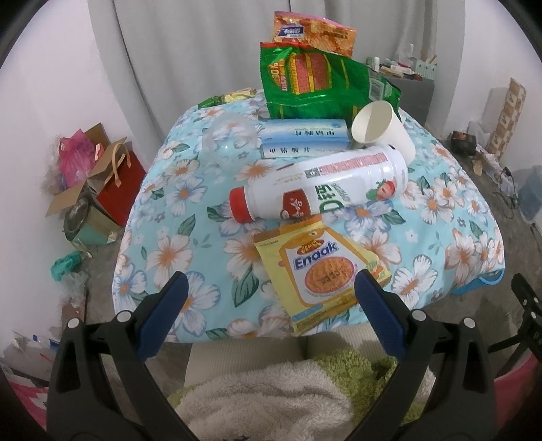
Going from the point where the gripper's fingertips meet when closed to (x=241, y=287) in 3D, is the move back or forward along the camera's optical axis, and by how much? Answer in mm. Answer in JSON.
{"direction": "forward", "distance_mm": 56}

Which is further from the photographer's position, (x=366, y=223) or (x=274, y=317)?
(x=366, y=223)

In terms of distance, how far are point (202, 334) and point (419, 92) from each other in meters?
1.579

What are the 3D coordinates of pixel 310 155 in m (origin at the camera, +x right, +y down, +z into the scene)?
(0.057, -0.089, 0.293)

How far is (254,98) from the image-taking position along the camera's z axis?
18.13 inches

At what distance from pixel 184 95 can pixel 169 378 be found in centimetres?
135.4

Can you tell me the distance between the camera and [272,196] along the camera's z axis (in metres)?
0.203

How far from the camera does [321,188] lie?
195mm

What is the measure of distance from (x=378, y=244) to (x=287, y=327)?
12.1cm

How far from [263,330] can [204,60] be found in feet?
3.922

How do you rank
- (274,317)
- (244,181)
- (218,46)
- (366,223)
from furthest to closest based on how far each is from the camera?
(218,46) → (244,181) → (366,223) → (274,317)

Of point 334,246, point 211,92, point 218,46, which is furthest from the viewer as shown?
point 211,92

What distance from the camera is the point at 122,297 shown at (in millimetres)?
187

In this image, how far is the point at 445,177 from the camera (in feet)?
0.793

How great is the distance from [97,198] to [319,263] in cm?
103.7

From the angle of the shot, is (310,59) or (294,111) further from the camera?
(294,111)

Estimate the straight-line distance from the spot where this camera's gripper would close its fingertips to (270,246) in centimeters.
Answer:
7.2

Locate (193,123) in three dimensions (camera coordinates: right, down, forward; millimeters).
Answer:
(-178, -213, 419)

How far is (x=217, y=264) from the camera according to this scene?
0.668 feet

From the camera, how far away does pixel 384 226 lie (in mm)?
205

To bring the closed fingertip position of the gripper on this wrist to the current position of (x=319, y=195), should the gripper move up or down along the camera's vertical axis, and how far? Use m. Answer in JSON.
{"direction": "up", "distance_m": 0.056}

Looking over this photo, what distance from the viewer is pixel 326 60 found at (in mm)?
218

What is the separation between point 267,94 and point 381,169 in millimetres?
209

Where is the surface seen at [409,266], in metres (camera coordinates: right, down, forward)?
(0.138, 0.049, 0.172)

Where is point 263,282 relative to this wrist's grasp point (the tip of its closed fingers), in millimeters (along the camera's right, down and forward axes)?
(-7, 26, 56)

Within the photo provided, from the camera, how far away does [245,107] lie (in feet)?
1.411
